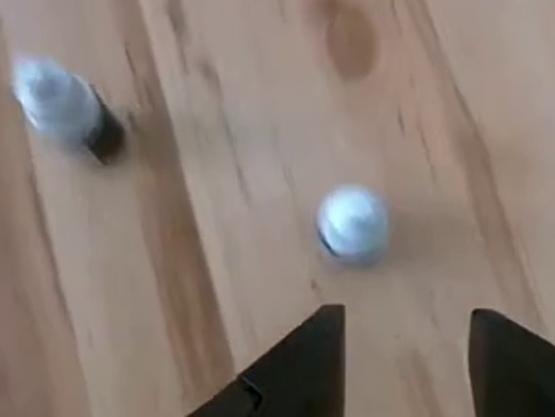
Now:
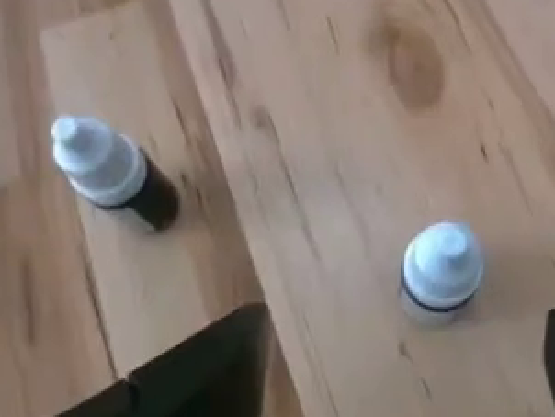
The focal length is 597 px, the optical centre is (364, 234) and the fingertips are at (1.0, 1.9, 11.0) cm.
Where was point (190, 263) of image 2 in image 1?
[132, 196]
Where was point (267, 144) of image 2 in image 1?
[210, 93]
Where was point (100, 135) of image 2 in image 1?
[62, 81]
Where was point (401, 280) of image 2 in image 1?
[317, 228]
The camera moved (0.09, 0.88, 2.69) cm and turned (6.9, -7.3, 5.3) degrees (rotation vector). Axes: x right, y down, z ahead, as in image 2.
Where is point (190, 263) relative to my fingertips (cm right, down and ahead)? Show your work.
Same point in image 1: (132, 196)
Lens distortion: small
Without the rotation = (132, 196) rotated by (-6.9, 7.3, -5.3) degrees = (216, 285)
Disparity in x = 216 − 190 = 26 px
Pixels from centre = 216 − 364 = -148 px
Depth = (focal length × move right − pixels from centre × move ahead) ÷ disparity = (597 × 0.09 − (-148) × 2.69) ÷ 26 = (53.73 − (-398.12)) ÷ 26 = 451.85 ÷ 26 = 17.4 cm
Right of the camera = (x − centre x) × depth ÷ focal length = (190 − 364) × 17.4 ÷ 597 = -5.1 cm
Down from the camera = (y − centre y) × depth ÷ focal length = (263 − 234) × 17.4 ÷ 597 = 0.8 cm
Offset = (right, down, depth) − fingertips = (-5.1, 0.8, 17.4) − (1.0, 1.9, 11.0) = (-6.1, -1.1, 6.4) cm
Between the fingers? no
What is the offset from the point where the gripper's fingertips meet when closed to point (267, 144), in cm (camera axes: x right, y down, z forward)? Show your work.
Same point in image 1: (210, 93)
Lens distortion: small
Without the rotation = (210, 93) rotated by (-6.9, 7.3, -5.3) degrees = (283, 180)
Disparity in y = 180 − 144 = 36 px
Pixels from centre = 180 − 234 = -54 px
Depth = (focal length × move down − pixels from centre × move ahead) ÷ disparity = (597 × 0.88 − (-54) × 2.69) ÷ 36 = (525.36 − (-145.26)) ÷ 36 = 670.62 ÷ 36 = 18.6 cm
Right of the camera = (x − centre x) × depth ÷ focal length = (267 − 364) × 18.6 ÷ 597 = -3.0 cm
Down from the camera = (y − centre y) × depth ÷ focal length = (144 − 234) × 18.6 ÷ 597 = -2.8 cm
Offset = (right, down, depth) − fingertips = (-3.0, -2.8, 18.6) − (1.0, 1.9, 11.0) = (-4.0, -4.7, 7.6) cm
Between the fingers? no
